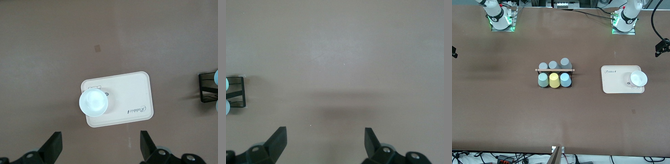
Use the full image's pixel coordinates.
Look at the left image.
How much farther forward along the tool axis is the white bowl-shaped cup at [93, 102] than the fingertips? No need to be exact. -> 42 centimeters.
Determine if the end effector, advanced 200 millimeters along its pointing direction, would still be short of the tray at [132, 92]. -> Yep.
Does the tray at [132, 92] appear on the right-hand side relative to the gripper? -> Yep.
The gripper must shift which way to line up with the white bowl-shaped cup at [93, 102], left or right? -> Left.
